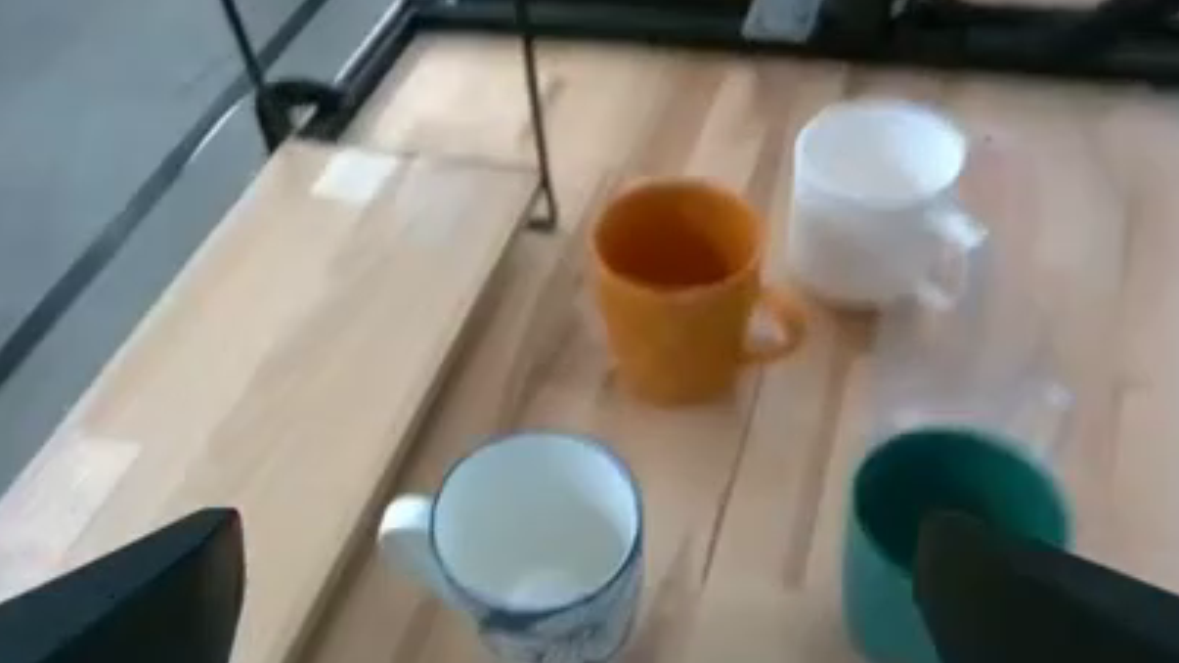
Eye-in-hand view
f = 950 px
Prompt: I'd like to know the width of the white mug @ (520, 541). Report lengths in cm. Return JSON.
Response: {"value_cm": 9.5}

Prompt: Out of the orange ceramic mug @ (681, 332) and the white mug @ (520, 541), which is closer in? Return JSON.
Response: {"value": "white mug"}

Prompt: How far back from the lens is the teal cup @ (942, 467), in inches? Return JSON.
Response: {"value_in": 15.3}

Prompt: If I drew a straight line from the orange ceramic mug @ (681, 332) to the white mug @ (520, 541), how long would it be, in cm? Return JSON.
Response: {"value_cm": 14.3}

